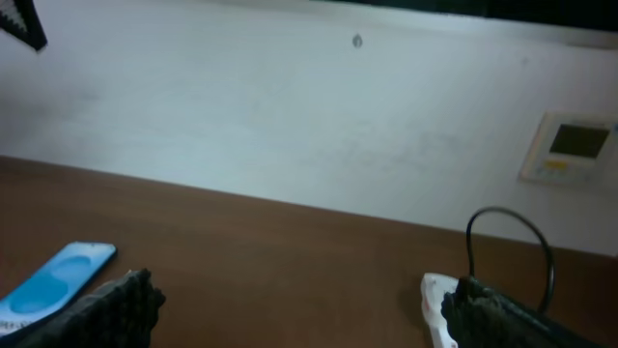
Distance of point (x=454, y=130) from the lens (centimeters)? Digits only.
56.9
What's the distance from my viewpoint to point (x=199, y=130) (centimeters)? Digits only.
64.4
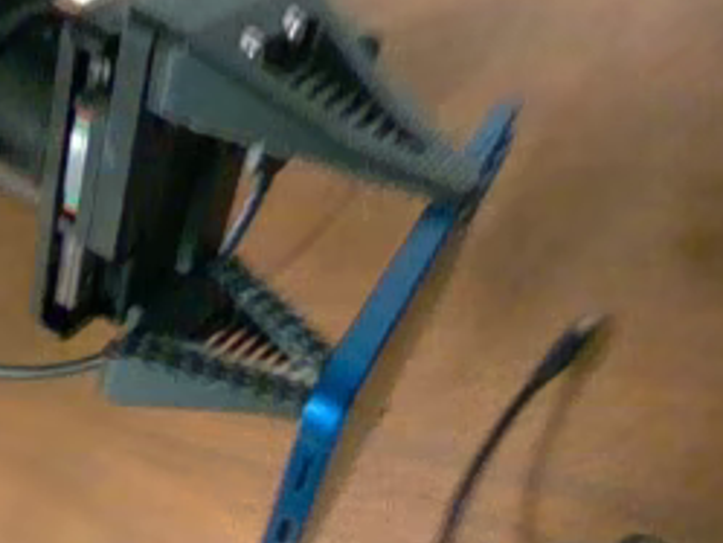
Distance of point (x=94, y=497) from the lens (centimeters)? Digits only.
54.9
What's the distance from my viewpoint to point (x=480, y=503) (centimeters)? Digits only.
34.5
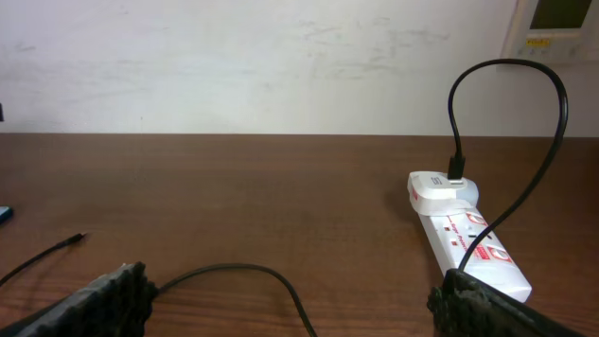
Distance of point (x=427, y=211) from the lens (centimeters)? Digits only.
34.8
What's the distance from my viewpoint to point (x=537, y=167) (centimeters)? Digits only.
49.8
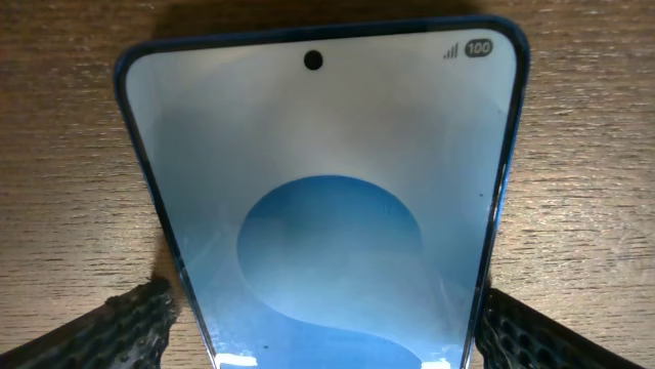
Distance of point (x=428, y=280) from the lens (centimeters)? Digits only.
8.2
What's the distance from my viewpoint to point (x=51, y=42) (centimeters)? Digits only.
6.6
